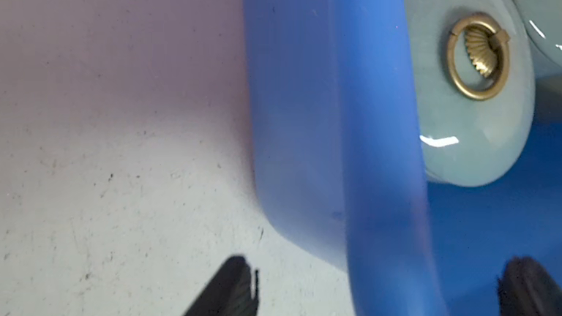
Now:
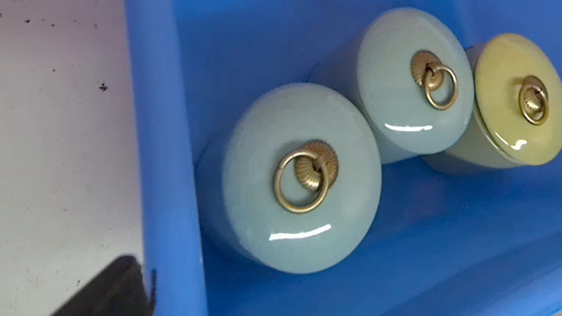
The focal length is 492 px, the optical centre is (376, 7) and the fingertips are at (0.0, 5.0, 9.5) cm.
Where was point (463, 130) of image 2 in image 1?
out of view
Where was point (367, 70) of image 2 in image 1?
out of view
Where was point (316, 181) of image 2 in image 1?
[490, 63]
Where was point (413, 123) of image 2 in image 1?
[555, 33]
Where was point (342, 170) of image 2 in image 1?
[511, 59]
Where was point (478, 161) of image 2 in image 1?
out of view
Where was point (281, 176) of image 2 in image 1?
[453, 47]
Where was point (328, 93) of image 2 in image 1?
out of view
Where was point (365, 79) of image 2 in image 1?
out of view
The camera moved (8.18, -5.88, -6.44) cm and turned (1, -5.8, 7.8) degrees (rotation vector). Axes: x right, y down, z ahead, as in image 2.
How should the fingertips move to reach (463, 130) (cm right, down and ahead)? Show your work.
Match in image 1: out of view, so can't triangulate
Estimated depth ≈ 28.5 cm
Right of the camera ≈ 5.0 cm
Down from the camera ≈ 6.7 cm
From the fingertips = (right, down, depth) − fingertips = (5.0, 6.7, 28.5) − (0.0, 5.0, 9.5) = (5.0, 1.7, 19.0) cm
Would the fingertips close on that exact spot? no
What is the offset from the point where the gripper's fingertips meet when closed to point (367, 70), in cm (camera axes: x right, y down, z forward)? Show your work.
Match in image 1: out of view, so can't triangulate
Estimated depth ≈ 26.5 cm
Right of the camera ≈ -0.5 cm
Down from the camera ≈ 3.2 cm
From the fingertips = (right, down, depth) − fingertips = (-0.5, 3.2, 26.5) − (0.0, 5.0, 9.5) = (-0.5, -1.8, 17.0) cm
Would the fingertips close on that exact spot? no
